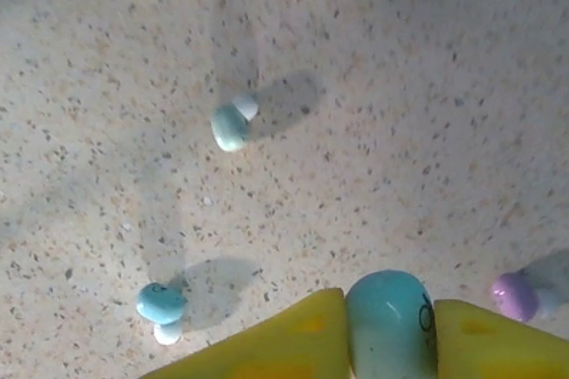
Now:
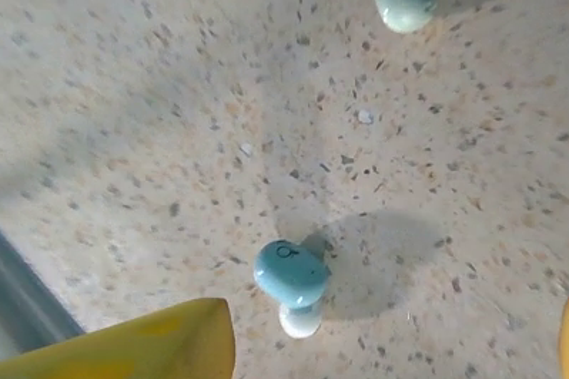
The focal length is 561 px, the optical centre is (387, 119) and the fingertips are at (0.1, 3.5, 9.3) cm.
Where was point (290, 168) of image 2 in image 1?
[158, 237]
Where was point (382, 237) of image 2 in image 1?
[221, 273]
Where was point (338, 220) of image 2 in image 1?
[192, 266]
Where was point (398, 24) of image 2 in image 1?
[227, 147]
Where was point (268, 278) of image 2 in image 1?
[147, 307]
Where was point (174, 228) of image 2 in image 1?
[69, 287]
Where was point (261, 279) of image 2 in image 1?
[141, 310]
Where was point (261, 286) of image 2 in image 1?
[140, 315]
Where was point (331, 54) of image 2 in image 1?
[185, 164]
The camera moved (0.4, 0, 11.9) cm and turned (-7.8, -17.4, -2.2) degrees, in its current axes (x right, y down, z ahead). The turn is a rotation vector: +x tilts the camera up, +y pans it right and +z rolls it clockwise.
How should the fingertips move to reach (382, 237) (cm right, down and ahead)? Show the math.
In image 1: (221, 273)
Lens distortion: small
Without the rotation = (221, 273) rotated by (7.8, 17.4, 2.2) degrees = (394, 185)
Shift in y = 185 - 237 = -52 px
Pixels from centre = 185 - 119 = 66 px
Depth = (focal length · move down - pixels from centre · move ahead) / shift = (561 · 0 - 66 · 11.9) / (-52) = (0 - 785.4) / (-52) = -785.4 / (-52) = 15.1 cm
Right of the camera = (x - centre x) · depth / focal length = (382 - 387) · 15.1 / 561 = -0.1 cm
Down from the camera = (y - centre y) · depth / focal length = (237 - 119) · 15.1 / 561 = 3.2 cm
From the fingertips = (right, down, depth) - fingertips = (-0.1, 3.2, 15.1) - (0.1, 3.5, 9.3) = (-0.2, -0.3, 5.8) cm
Between the fingers? no
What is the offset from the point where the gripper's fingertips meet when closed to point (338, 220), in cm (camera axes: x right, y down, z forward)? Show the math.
In image 1: (192, 266)
Lens distortion: small
Without the rotation = (192, 266) rotated by (7.8, 17.4, 2.2) degrees = (369, 177)
Shift in y = 177 - 220 = -43 px
Pixels from centre = 177 - 119 = 58 px
Depth = (focal length · move down - pixels from centre · move ahead) / shift = (561 · 0 - 58 · 11.9) / (-43) = (0 - 690.2) / (-43) = -690.2 / (-43) = 16.1 cm
Right of the camera = (x - centre x) · depth / focal length = (338 - 387) · 16.1 / 561 = -1.4 cm
Down from the camera = (y - centre y) · depth / focal length = (220 - 119) · 16.1 / 561 = 2.9 cm
From the fingertips = (right, down, depth) - fingertips = (-1.4, 2.9, 16.1) - (0.1, 3.5, 9.3) = (-1.5, -0.6, 6.8) cm
Between the fingers? no
